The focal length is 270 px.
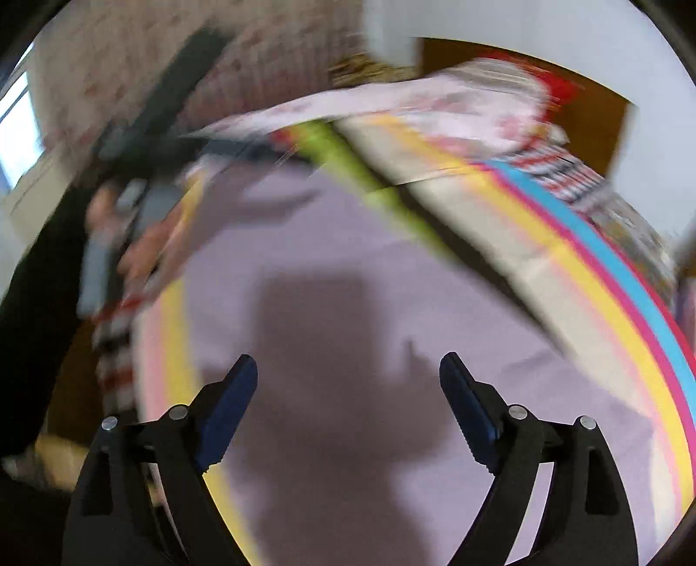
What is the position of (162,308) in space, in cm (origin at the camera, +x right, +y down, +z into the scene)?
(-18.2, 1.8, 21.5)

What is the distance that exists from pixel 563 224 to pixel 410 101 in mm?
1139

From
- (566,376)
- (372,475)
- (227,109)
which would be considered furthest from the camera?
(227,109)

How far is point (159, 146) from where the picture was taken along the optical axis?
11.3 cm

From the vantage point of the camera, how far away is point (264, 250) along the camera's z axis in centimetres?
24.6

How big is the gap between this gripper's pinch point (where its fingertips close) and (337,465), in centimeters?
6.9

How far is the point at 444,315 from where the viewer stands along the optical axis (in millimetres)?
199

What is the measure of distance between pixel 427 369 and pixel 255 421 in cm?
11.9

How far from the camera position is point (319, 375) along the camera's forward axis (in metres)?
0.172

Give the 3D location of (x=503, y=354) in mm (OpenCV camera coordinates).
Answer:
(117, 49, 178)

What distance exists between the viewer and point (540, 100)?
67.1 cm

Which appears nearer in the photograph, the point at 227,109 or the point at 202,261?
the point at 202,261

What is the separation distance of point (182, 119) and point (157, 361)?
1860 mm

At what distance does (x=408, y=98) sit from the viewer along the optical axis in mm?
1069

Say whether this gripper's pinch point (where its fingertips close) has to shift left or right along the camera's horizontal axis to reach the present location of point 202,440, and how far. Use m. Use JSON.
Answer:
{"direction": "left", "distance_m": 0.044}

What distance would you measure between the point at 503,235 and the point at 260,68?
78.26 inches

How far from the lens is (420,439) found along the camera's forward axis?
0.470 feet

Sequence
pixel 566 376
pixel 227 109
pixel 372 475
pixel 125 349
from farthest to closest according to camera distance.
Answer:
1. pixel 227 109
2. pixel 125 349
3. pixel 566 376
4. pixel 372 475

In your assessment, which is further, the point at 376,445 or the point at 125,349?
the point at 125,349

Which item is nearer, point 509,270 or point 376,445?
point 376,445

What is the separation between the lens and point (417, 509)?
118mm

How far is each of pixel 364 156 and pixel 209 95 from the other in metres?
1.722

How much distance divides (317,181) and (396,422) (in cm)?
28.2

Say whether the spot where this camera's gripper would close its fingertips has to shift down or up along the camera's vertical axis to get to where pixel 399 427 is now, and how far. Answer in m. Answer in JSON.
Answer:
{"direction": "down", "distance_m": 0.049}

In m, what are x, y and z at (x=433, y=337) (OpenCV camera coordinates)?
(0.061, 0.035, 0.187)

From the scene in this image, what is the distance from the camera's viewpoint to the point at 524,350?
0.178 meters

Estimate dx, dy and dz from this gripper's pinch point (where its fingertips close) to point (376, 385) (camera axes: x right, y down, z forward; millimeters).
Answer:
(16, 26, 37)
